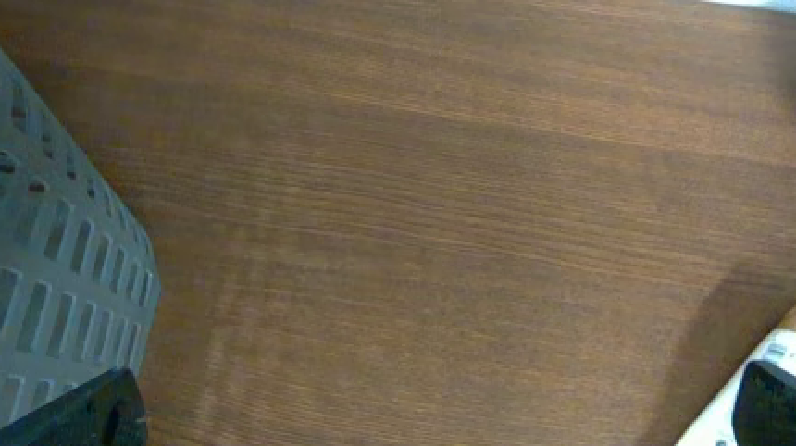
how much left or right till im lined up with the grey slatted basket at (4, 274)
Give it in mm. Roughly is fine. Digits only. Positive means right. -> -163
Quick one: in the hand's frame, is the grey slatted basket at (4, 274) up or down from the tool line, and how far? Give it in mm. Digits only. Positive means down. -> 55
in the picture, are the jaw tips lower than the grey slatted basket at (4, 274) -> yes
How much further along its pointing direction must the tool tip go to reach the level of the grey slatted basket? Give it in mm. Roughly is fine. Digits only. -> 114
